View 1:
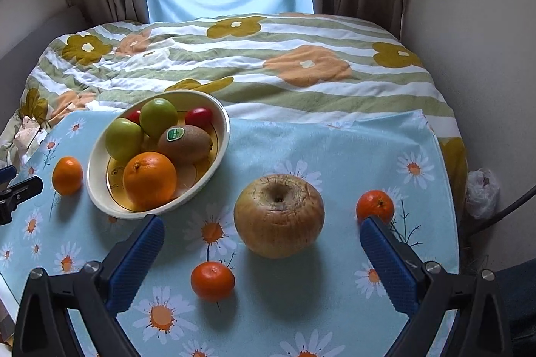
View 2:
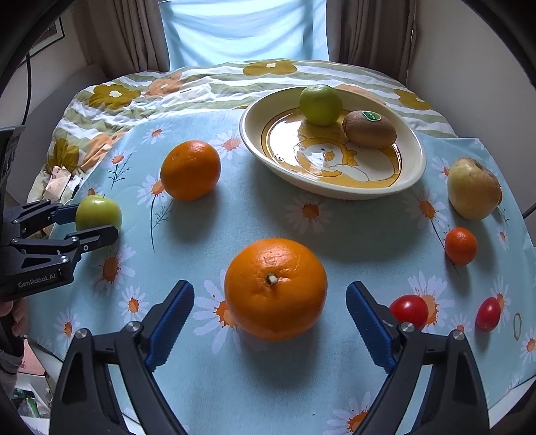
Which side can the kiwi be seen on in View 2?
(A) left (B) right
B
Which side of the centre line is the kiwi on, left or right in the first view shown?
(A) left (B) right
A
